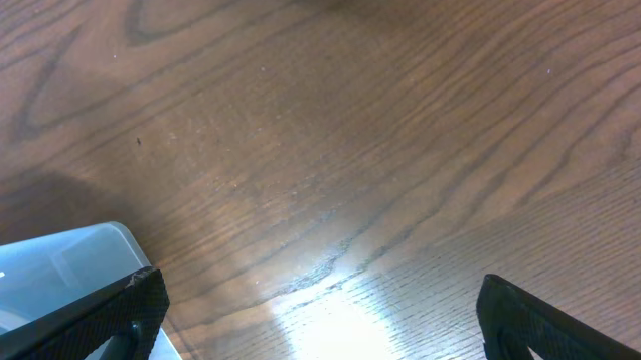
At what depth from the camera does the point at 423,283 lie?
0.256 meters

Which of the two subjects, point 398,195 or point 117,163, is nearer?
point 398,195

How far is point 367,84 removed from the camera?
9.50 inches

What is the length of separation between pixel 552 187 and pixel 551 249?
1.85 inches

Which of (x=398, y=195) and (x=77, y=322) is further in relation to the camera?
(x=398, y=195)

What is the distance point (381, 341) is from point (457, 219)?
0.117 metres

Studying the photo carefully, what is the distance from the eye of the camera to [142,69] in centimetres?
25.9

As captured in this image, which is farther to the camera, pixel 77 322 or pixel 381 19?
pixel 381 19

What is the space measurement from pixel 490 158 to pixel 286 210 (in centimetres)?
15.8

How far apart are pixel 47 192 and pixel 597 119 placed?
44.1cm

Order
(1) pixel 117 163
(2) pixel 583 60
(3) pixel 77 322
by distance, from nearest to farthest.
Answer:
(3) pixel 77 322
(2) pixel 583 60
(1) pixel 117 163

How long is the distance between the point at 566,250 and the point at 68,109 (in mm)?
411

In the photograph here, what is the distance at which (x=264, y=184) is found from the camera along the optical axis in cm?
26.0

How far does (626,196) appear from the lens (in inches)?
9.14

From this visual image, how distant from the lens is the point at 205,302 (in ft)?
0.916

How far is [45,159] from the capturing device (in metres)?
0.279

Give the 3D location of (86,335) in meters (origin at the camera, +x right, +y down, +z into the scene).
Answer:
(-0.048, 0.032, 0.066)

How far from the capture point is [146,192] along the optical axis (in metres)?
0.272

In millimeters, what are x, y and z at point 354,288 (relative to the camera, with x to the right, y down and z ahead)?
(28, 87, 263)

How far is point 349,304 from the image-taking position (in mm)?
265

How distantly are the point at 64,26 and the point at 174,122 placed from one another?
120 mm

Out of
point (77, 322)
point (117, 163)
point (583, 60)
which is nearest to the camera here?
point (77, 322)

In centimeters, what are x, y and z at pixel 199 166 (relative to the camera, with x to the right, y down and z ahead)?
(-9.8, -1.1, 26.4)
